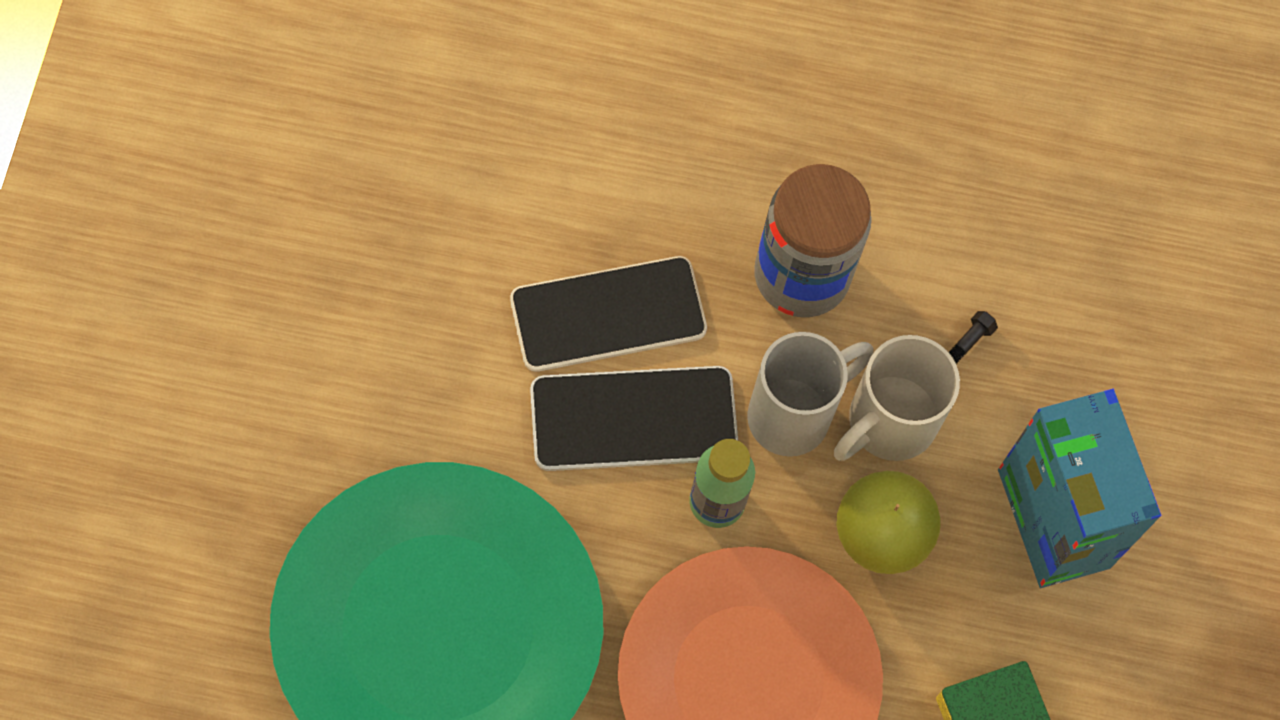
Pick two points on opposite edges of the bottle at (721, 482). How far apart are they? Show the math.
True size ≈ 4.3 cm
Edges: (695, 474), (749, 492)
Apparent size = √((749 − 695)² + (492 − 474)²) = 57 px
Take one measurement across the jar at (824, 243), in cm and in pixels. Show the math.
True size ≈ 7.6 cm
Edges: (765, 224), (860, 256)
Apparent size = √((860 − 765)² + (256 − 224)²) = 100 px
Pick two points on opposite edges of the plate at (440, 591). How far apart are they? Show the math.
True size ≈ 24.7 cm
Edges: (274, 591), (599, 591)
Apparent size = 599 − 274 = 325 px
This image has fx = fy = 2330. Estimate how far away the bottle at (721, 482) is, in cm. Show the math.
Depth = focal length × true size ÷ apparent size = 2330 × 4.3 ÷ 57 = 175.8 cm
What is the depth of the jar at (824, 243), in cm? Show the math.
Depth = focal length × true size ÷ apparent size = 2330 × 7.6 ÷ 100 = 177.1 cm
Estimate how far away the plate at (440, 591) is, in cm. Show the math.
Depth = focal length × true size ÷ apparent size = 2330 × 24.7 ÷ 325 = 177.1 cm
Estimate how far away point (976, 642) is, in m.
1.807
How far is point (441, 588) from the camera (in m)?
1.796
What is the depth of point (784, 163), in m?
1.935
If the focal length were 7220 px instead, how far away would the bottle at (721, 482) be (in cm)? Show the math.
Depth = focal length × true size ÷ apparent size = 7220 × 4.3 ÷ 57 = 544.7 cm
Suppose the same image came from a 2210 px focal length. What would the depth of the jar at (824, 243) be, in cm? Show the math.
Depth = focal length × true size ÷ apparent size = 2210 × 7.6 ÷ 100 = 168.0 cm
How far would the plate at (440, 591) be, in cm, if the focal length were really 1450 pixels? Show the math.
Depth = focal length × true size ÷ apparent size = 1450 × 24.7 ÷ 325 = 110.2 cm
